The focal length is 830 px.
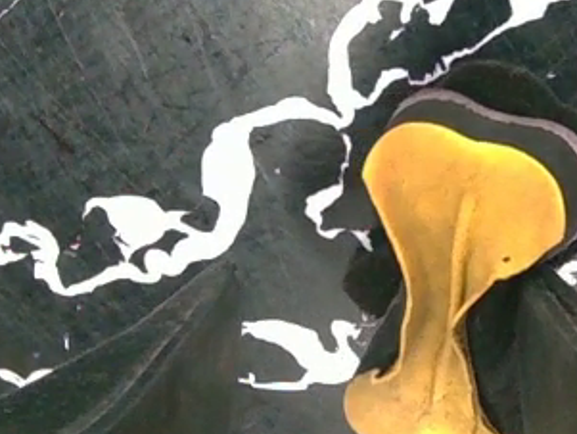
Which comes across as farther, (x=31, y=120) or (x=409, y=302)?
(x=31, y=120)

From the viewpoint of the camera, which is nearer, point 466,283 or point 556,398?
point 556,398

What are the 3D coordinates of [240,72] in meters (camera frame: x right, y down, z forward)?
(-0.009, -0.028, 0.162)

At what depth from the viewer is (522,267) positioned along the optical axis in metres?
0.12

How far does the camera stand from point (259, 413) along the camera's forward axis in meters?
0.20

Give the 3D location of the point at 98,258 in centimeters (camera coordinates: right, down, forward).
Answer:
(-4.3, 0.9, 19.7)

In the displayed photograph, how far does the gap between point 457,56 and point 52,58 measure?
84 mm

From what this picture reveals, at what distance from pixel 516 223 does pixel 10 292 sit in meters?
0.14

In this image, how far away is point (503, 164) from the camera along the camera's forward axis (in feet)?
0.39

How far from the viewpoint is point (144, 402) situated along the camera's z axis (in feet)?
0.30

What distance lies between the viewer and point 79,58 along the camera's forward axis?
17.3 cm

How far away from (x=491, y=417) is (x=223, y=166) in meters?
0.07

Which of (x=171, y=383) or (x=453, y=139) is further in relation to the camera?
(x=453, y=139)

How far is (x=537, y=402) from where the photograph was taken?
12.6cm

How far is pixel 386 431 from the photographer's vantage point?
0.493 feet

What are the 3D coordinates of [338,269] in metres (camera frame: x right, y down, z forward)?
(0.011, 0.011, 0.177)

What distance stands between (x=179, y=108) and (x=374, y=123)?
1.60 inches

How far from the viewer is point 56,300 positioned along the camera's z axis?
20.8 cm

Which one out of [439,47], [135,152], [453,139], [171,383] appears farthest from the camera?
[135,152]

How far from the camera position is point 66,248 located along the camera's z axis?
19.9 centimetres

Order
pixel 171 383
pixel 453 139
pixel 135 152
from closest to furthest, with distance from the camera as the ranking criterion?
pixel 171 383, pixel 453 139, pixel 135 152

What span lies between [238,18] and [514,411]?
0.289 ft
